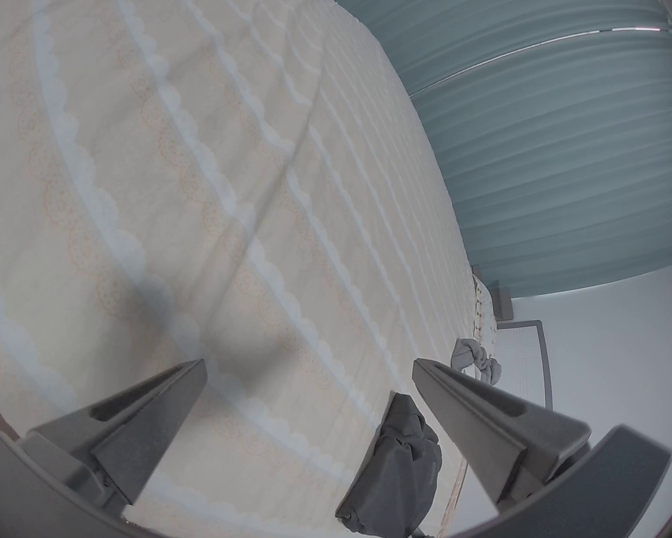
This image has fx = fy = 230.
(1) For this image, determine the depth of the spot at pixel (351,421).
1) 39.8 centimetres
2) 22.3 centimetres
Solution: 2
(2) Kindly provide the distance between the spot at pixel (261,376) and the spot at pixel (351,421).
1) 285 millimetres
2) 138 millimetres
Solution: 2
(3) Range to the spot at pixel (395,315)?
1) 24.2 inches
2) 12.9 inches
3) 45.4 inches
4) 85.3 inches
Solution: 2
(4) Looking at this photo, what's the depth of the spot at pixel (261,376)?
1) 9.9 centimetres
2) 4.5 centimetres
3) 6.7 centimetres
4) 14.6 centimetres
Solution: 4
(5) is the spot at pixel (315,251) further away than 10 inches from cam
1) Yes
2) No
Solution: 2
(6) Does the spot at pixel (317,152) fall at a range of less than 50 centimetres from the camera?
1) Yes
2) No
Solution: 1
